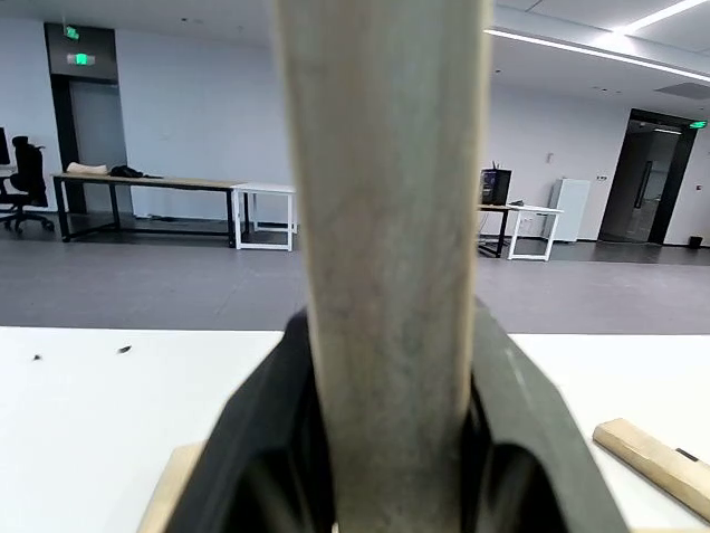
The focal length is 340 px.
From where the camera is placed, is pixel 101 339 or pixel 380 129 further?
pixel 101 339

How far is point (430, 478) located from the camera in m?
0.058

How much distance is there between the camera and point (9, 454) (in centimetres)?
25.9

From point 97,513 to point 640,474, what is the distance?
423 mm

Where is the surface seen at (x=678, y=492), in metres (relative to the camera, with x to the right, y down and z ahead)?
(0.258, 0.180, 0.247)

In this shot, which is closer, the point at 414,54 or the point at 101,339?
the point at 414,54

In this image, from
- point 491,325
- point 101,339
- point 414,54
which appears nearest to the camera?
point 414,54

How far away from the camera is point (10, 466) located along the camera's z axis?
0.818ft

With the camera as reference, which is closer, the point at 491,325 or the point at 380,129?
the point at 380,129

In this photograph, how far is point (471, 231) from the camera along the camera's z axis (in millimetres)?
50

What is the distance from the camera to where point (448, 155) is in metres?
0.046

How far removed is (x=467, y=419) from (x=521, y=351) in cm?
1.7

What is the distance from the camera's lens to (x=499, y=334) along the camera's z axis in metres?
0.066

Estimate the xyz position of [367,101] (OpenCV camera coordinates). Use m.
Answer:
(0.002, -0.021, 0.044)

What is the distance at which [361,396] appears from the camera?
0.181 ft

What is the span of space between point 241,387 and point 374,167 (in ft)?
0.147

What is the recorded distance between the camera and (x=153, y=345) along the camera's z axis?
0.416 metres

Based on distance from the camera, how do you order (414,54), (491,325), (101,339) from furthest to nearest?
(101,339), (491,325), (414,54)

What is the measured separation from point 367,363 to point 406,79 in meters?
0.040

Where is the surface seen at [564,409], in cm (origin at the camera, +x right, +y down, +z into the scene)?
(3.4, 2.4, 5.4)

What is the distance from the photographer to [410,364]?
53 mm

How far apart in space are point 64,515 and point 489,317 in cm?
31.1

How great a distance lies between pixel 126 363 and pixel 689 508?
21.43 inches
